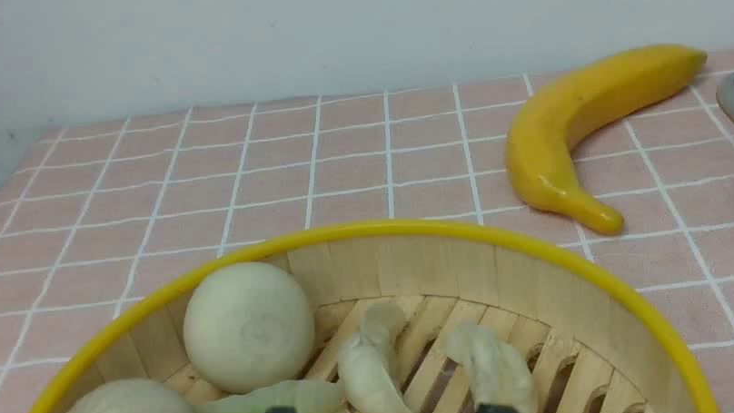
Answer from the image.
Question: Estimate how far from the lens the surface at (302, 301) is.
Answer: 34.1 centimetres

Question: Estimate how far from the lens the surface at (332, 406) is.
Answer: 31.7 centimetres

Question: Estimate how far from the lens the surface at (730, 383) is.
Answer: 30.3 centimetres

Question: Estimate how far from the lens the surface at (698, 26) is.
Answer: 55.5 centimetres

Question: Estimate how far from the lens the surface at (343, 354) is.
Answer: 33.5 centimetres

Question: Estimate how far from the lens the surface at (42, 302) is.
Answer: 41.1 centimetres

